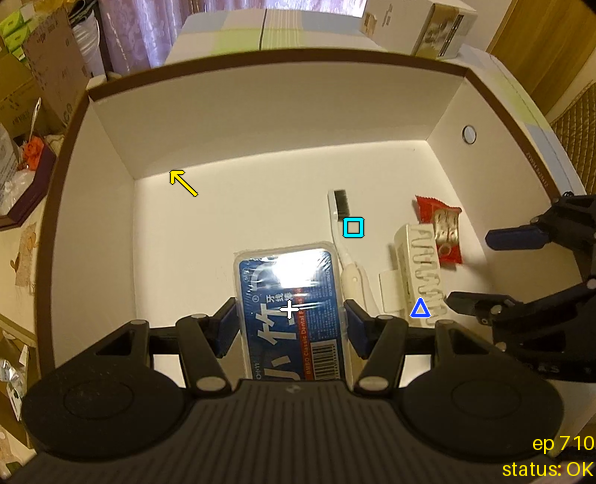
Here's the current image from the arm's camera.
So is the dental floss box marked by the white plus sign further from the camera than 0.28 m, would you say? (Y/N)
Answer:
N.
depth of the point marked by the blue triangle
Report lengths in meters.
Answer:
Approx. 0.175 m.
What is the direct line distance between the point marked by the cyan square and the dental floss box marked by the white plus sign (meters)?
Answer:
Approx. 0.131 m.
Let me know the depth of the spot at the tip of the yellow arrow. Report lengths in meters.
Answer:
Approx. 0.249 m.
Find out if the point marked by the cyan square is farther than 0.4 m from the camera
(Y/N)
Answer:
N.
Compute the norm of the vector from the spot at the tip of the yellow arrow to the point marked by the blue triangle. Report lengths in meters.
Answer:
Approx. 0.246 m.
